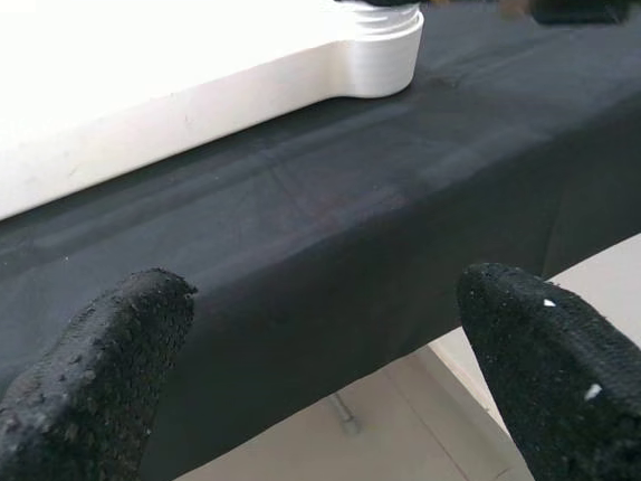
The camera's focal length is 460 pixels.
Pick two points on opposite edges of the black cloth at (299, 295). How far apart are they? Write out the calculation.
Real size ≈ 13.3 cm
Edges: (225, 139), (342, 384)
Apparent size = √((342 − 225)² + (384 − 139)²) = 272 px
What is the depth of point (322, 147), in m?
0.223
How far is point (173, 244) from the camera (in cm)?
18.6
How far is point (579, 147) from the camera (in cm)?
21.1
